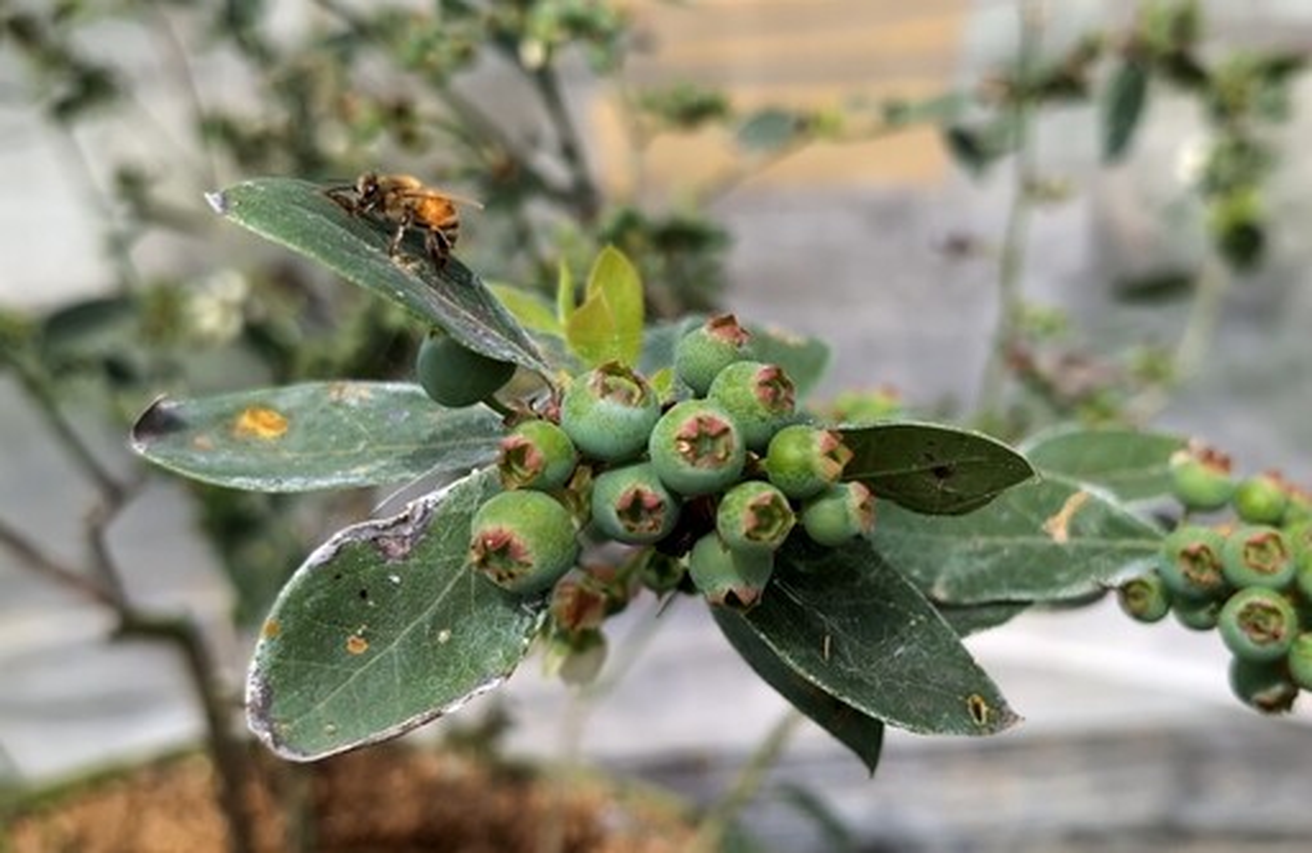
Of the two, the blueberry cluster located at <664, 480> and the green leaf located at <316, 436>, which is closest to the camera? The blueberry cluster.
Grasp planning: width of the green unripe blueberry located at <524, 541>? 10 millimeters.
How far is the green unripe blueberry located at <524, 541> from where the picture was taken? 215 millimeters.
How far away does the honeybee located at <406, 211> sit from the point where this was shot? 235 millimeters.
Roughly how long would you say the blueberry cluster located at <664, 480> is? 36 millimeters.
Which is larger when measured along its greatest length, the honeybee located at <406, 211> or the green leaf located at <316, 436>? The green leaf.
